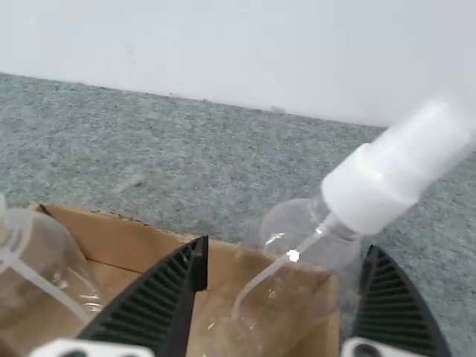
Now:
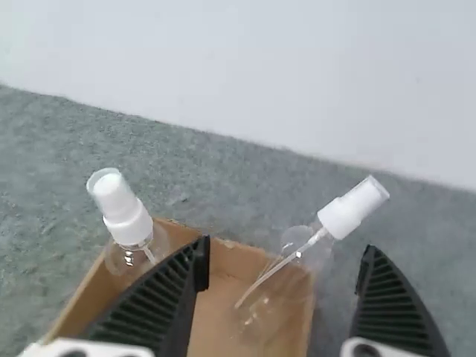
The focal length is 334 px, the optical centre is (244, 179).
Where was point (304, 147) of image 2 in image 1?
[301, 107]
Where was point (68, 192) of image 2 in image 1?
out of view
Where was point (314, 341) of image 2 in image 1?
out of view
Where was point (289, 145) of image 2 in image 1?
[282, 105]
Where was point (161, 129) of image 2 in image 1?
[110, 97]
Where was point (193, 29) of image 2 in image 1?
out of view
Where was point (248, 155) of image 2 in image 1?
[227, 120]
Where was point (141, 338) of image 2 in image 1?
on the gripper
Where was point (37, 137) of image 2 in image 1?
out of view
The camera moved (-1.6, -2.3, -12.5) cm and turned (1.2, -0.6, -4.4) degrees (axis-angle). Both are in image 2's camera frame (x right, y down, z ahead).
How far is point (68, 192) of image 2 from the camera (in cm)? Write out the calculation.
Match in image 1: out of view, so can't triangulate
Depth by eye ≈ 42.5 cm
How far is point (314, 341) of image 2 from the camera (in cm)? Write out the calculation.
Match in image 1: out of view, so can't triangulate
Depth by eye ≈ 34.5 cm
